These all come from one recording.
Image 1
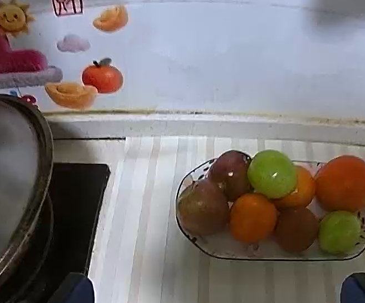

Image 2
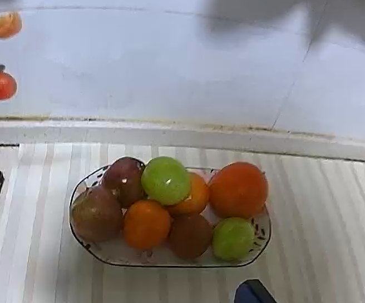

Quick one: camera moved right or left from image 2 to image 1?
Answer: Left.
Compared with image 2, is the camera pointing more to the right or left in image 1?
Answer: Left.
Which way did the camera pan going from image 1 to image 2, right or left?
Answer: Right.
